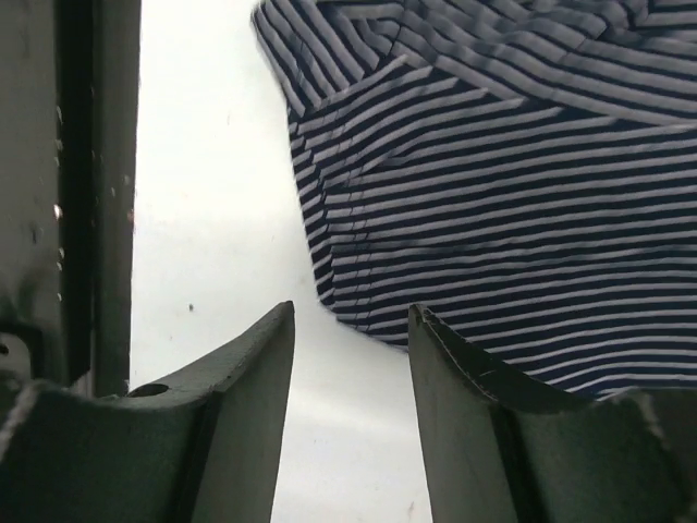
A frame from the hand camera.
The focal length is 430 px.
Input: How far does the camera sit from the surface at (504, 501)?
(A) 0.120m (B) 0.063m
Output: B
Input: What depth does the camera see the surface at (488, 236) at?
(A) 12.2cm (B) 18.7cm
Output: B
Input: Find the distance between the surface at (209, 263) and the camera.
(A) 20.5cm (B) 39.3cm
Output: A
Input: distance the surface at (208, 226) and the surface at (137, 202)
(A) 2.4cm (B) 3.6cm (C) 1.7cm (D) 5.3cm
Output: B
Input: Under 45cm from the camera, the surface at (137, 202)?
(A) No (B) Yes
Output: B
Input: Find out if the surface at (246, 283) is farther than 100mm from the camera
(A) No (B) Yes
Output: B
